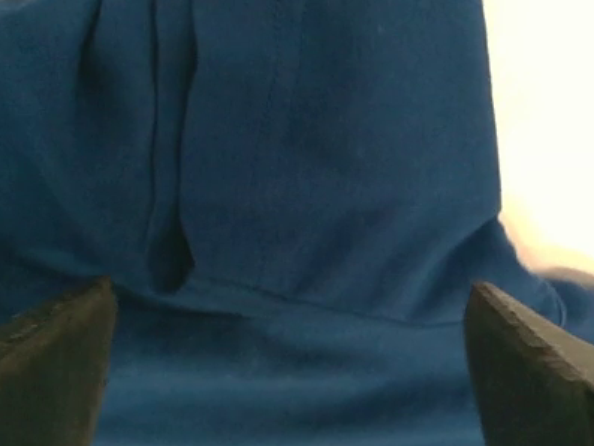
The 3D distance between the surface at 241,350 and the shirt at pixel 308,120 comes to 3.0 in.
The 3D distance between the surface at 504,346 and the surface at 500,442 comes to 0.7 in.
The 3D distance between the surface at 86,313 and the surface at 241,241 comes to 1.8 in.
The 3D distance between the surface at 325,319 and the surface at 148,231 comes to 2.3 in.
